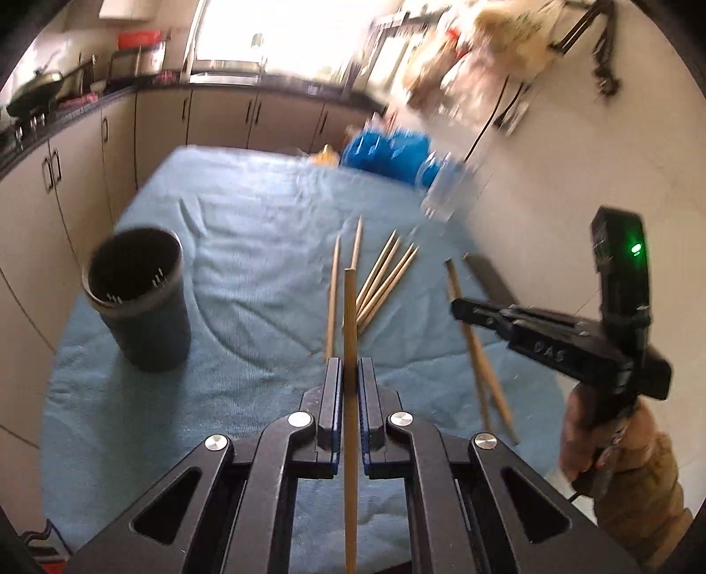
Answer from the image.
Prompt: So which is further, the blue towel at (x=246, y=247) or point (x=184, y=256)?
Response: blue towel at (x=246, y=247)

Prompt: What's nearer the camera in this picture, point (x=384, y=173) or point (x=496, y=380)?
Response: point (x=496, y=380)

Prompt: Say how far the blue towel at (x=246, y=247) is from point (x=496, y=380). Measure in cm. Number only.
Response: 37.7

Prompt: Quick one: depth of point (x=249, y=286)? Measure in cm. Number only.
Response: 29.3

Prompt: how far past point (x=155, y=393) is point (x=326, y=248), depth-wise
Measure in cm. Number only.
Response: 21.0

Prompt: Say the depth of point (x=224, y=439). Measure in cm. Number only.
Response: 6.2

